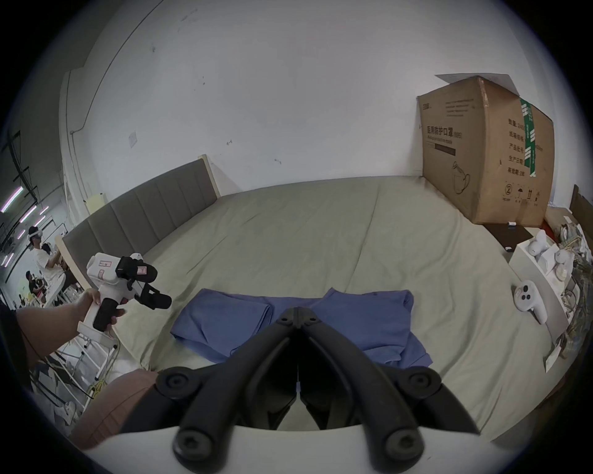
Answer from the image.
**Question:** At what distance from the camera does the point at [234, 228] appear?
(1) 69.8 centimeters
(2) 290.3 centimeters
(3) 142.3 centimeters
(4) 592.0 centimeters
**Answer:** 1

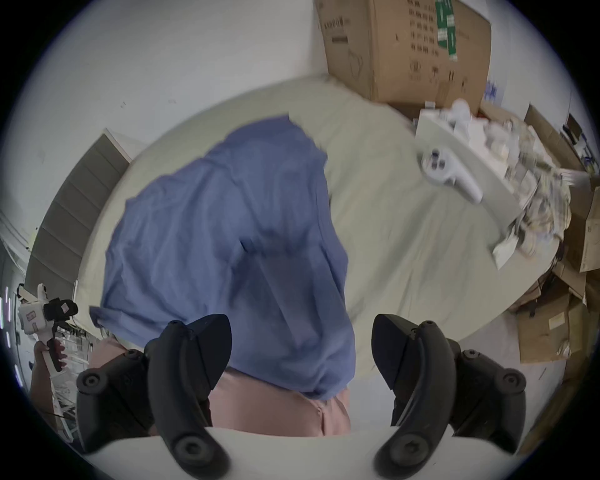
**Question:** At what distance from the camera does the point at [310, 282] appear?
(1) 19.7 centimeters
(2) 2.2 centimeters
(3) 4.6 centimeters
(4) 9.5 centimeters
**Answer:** 1

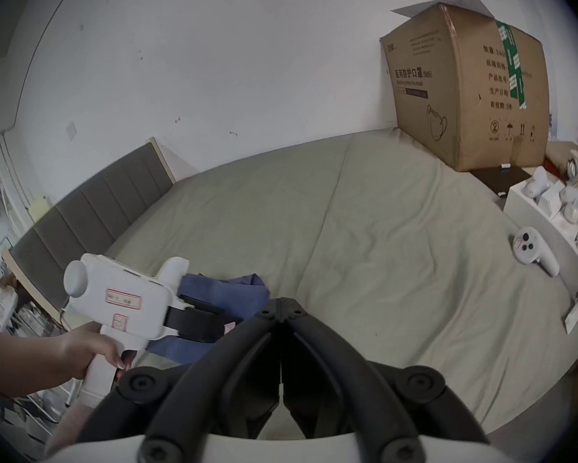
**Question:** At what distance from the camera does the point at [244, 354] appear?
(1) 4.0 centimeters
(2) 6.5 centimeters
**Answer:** 2

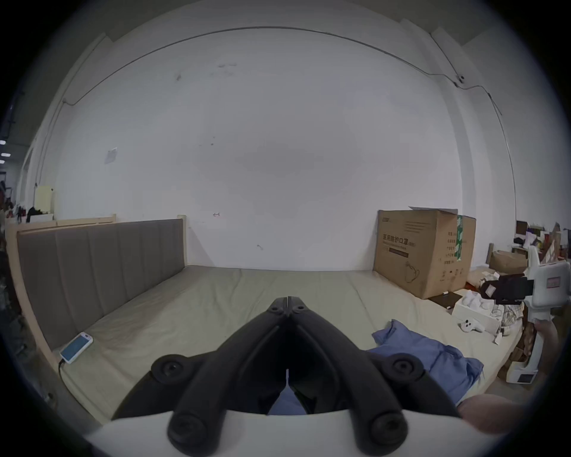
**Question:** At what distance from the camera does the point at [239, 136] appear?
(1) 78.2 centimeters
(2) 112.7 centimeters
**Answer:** 2

